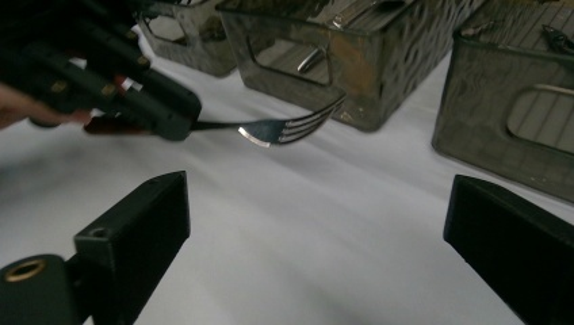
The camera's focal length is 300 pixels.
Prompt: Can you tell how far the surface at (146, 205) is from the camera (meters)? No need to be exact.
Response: It's 0.07 m away.

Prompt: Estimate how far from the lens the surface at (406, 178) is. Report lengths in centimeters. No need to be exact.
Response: Looks like 18 cm.

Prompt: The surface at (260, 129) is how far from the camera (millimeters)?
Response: Around 178 mm.

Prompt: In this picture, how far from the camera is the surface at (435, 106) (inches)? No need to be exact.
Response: The camera is 9 in from the surface at (435, 106).

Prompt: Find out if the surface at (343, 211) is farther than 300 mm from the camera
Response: no

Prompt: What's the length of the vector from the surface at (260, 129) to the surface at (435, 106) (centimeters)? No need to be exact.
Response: I'd say 14 cm.

